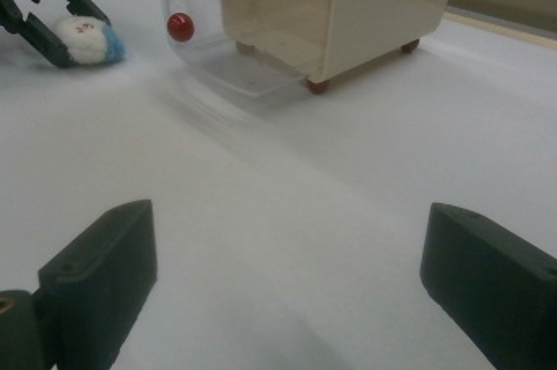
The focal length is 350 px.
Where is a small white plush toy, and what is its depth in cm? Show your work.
Position in the image: (85, 34)
Endpoints: (69, 54), (110, 26)
Span in the image = sqrt((110 - 69)^2 + (54 - 26)^2) = 50 px
True span: about 4.2 cm
Distance = focal length * true span / span in the image = 350 * 4.2 / 50 = 29.4 cm
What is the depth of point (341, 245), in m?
0.176
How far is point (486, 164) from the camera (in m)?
0.219
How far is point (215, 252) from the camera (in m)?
0.173
